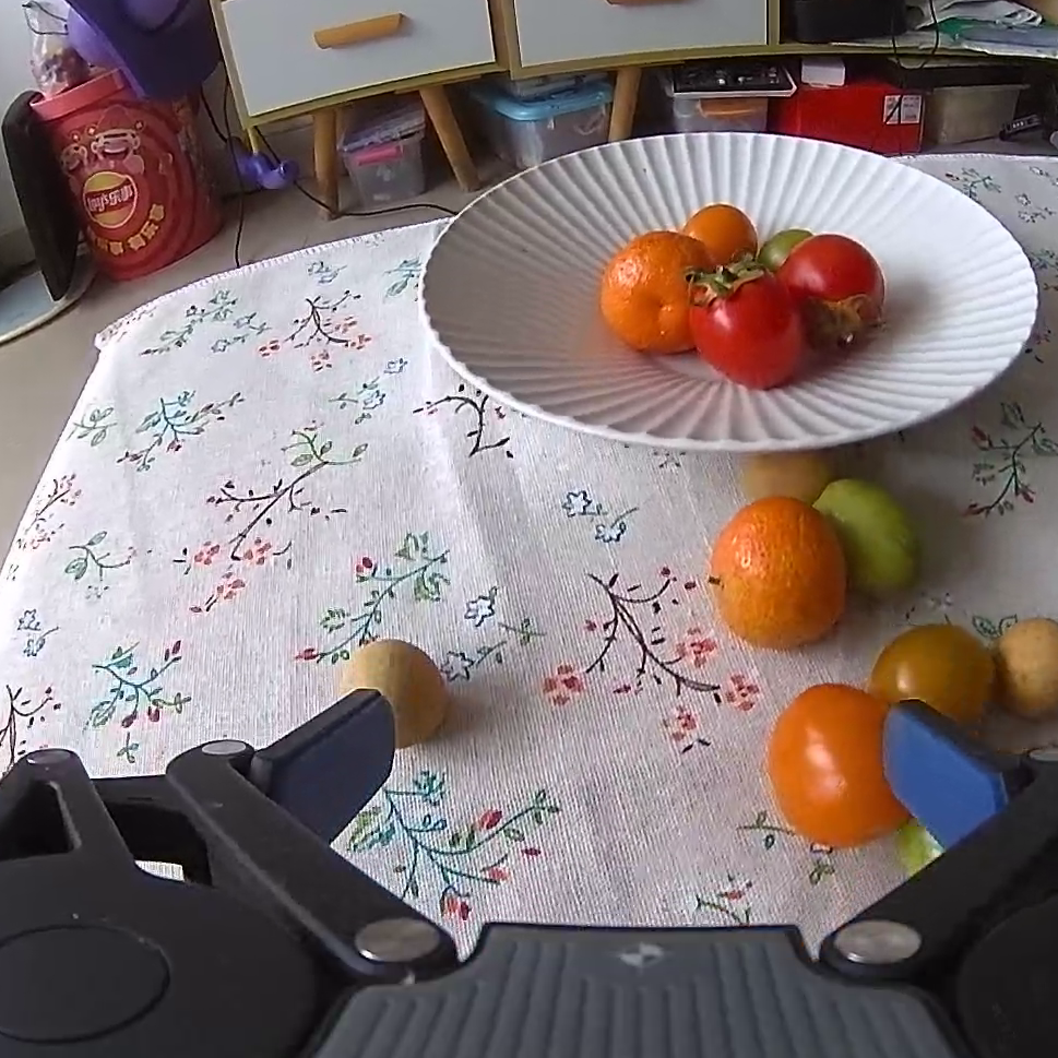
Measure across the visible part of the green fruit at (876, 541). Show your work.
Physical size ≈ 3.2 cm
Opposite edges: (845, 478), (900, 591)
Size in the image = √((900 - 845)² + (591 - 478)²) = 126 px
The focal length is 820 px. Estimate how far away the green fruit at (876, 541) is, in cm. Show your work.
Depth = focal length · physical size / size in the image = 820 · 3.2 / 126 = 20.8 cm
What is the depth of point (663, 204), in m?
0.32
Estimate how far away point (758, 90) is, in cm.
106.9
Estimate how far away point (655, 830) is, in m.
0.17
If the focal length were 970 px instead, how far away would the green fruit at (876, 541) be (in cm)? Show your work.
Depth = focal length · physical size / size in the image = 970 · 3.2 / 126 = 24.6 cm
